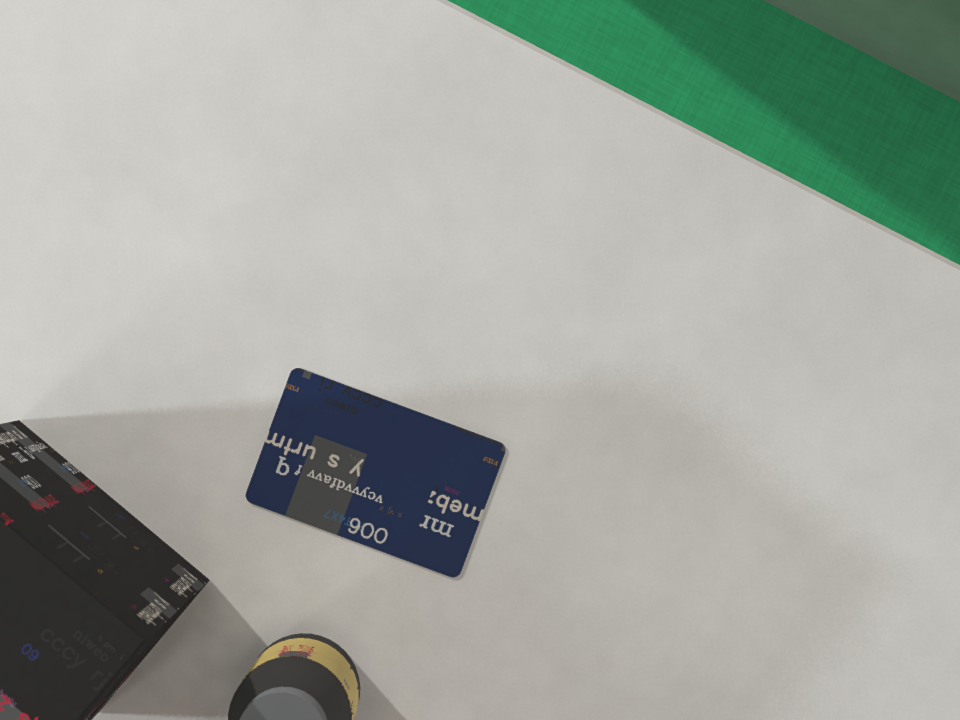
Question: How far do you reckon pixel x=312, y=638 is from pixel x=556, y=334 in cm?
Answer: My estimate is 14.5 centimetres.

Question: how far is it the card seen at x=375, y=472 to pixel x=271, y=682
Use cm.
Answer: It comes to 11.4 centimetres.

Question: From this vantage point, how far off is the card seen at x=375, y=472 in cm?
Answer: The camera is 91.8 centimetres from the card seen at x=375, y=472.

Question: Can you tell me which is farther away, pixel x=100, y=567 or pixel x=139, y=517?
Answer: Probably pixel x=139, y=517.

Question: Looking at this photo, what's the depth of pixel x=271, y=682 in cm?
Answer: It's roughly 83.2 centimetres from the lens.

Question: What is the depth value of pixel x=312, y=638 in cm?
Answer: It's roughly 90.7 centimetres from the lens.

